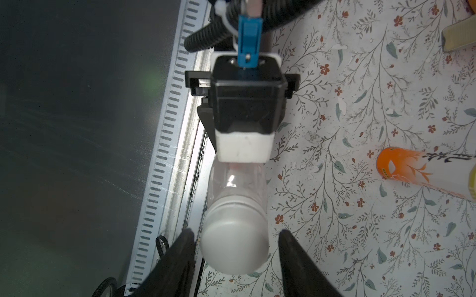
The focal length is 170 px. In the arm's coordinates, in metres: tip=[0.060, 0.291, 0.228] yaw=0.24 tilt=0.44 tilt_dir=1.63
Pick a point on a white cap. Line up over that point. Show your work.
White cap: pixel (233, 238)
Where the gripper would land: (237, 240)
Offset right in the image ≈ -0.003 m
Offset up in the image ≈ 0.006 m
Image right, in the arm's axes = (cos(yaw), sin(yaw)) = (cos(0.24), sin(0.24)) = (0.971, 0.238)
Image up, in the arm's axes = (-sin(yaw), cos(yaw)) = (-0.238, 0.971)
Move = offset right × image right + offset up × image up = -0.003 × (0.971, 0.238) + 0.006 × (-0.238, 0.971) = (-0.004, 0.005) m
New position = tip + move = (0.060, 0.291) + (-0.004, 0.005) = (0.056, 0.296) m
Length of the move = √((-0.004)² + 0.005²) = 0.006 m
Lined up before moving (within 0.02 m)? 0.006 < 0.02, so yes
